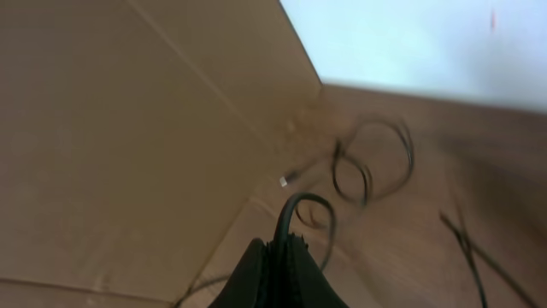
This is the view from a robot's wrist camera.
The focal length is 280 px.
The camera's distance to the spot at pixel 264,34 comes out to 21.4 inches.
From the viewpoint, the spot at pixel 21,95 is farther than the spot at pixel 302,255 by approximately 9.4 inches.
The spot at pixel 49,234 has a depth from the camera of 14.9 inches.
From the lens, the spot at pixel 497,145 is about 17.3 inches away.
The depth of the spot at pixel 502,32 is 14.5 inches.
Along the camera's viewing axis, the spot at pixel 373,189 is 19.6 inches out.
